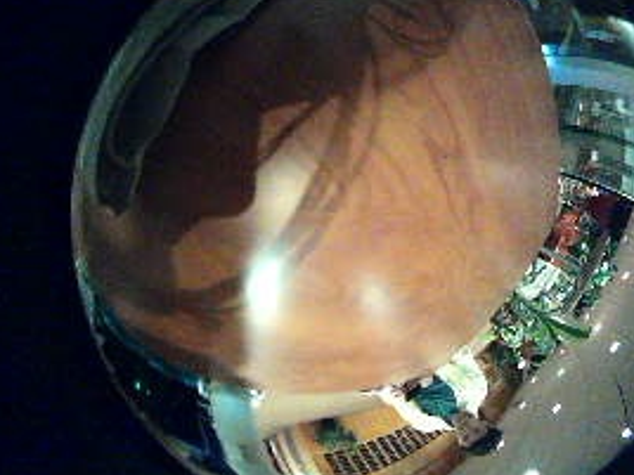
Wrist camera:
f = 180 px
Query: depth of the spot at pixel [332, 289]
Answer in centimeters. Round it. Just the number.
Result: 13
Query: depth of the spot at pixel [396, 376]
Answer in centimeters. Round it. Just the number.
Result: 29
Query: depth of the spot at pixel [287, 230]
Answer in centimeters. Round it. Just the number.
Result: 11
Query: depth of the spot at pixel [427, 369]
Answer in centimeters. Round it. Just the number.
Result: 34
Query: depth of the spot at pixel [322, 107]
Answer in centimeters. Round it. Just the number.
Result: 8
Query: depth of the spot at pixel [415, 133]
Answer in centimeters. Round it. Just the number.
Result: 8
